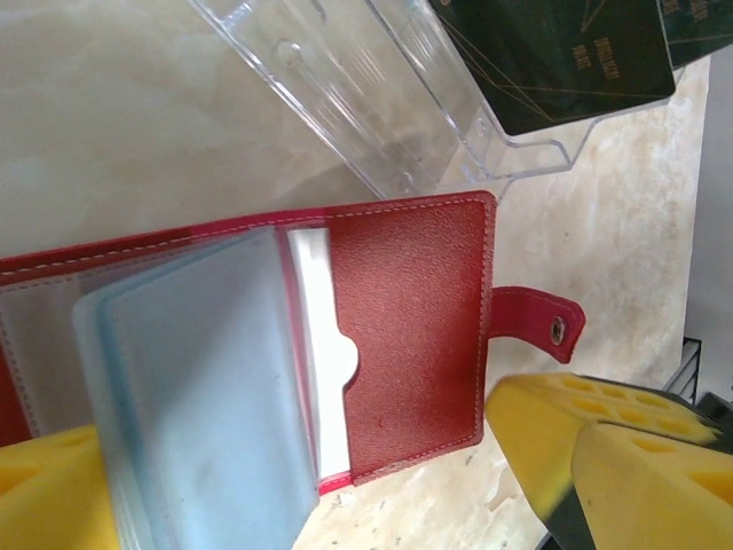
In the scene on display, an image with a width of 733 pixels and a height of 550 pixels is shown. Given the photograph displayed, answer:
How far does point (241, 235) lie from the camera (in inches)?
4.76

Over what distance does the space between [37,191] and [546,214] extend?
0.23 meters

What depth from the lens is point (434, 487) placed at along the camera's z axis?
215mm

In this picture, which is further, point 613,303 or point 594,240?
point 613,303

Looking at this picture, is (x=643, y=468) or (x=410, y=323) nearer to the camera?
(x=643, y=468)

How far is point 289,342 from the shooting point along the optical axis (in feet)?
0.44

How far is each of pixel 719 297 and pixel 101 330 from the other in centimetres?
62.8

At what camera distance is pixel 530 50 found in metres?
0.14

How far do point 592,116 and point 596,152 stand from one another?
154mm

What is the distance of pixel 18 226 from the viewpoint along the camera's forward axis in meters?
0.10

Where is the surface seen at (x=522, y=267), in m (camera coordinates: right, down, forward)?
(0.088, -0.006, 0.241)

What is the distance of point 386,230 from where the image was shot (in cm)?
14.2

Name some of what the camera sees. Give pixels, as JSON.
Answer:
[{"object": "clear rack", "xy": [378, 103]}]

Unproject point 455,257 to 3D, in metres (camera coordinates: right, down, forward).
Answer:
(0.033, -0.007, 0.153)

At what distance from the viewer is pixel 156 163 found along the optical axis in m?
0.11

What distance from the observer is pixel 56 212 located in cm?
10.1

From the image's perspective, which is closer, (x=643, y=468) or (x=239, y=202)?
(x=643, y=468)

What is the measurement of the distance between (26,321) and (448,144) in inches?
6.13
